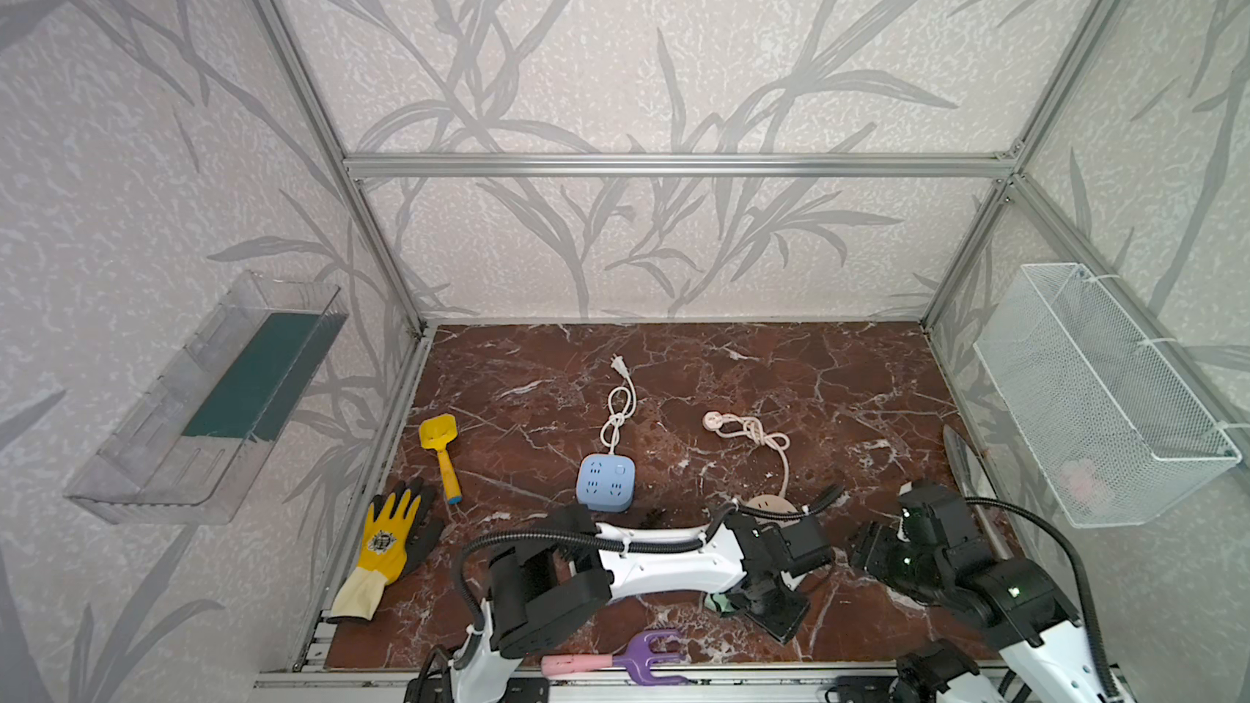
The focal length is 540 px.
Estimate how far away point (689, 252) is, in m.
1.146
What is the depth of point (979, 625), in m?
0.512
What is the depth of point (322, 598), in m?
0.903
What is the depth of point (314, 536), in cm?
91.6
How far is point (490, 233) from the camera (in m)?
1.098
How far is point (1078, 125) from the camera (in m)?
0.859
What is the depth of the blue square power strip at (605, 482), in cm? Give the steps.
Physical size ≈ 10.8 cm
Edges: (575, 482), (635, 482)
Size in the image = 635 - 575 = 60 px
Distance from the camera = focal length × physical size / size in the image = 540 × 10.8 / 60 = 97.2 cm
